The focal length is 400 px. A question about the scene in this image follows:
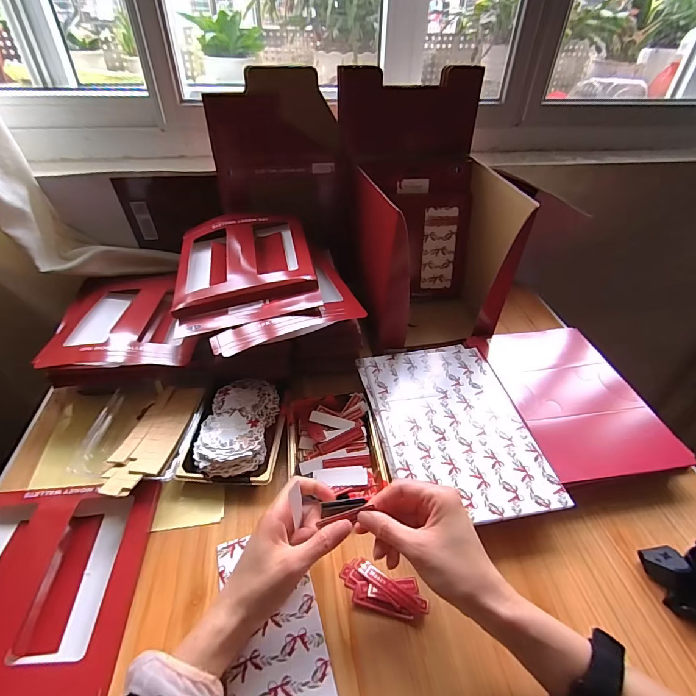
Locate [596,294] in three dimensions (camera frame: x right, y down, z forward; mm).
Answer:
(950, -206, 1515)

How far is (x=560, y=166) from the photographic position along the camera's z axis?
75.6 cm

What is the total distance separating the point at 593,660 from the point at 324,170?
680mm

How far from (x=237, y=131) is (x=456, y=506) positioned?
602mm

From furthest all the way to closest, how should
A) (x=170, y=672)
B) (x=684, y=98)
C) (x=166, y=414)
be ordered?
(x=684, y=98)
(x=166, y=414)
(x=170, y=672)

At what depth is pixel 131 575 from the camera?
15.33 inches

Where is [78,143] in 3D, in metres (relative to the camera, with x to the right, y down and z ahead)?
(-0.485, -0.368, 0.715)

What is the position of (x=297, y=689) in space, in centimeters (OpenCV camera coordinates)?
(-4.1, 27.7, 32.3)

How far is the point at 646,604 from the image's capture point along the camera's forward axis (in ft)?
1.252

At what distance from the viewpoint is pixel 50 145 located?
26.96 inches

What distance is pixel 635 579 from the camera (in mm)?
398

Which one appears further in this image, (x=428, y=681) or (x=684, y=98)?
(x=684, y=98)

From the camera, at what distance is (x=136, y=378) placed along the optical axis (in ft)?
1.801

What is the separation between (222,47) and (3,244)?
703mm

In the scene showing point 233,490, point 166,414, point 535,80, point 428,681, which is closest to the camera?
point 428,681

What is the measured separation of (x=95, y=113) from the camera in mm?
724

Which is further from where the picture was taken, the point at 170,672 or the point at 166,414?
the point at 166,414

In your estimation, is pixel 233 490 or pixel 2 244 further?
pixel 2 244

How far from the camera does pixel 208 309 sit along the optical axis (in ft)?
1.726

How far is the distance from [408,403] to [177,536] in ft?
1.016

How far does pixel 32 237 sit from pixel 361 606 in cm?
69.0

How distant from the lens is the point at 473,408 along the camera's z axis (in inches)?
20.66

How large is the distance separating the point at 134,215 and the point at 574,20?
42.78 inches
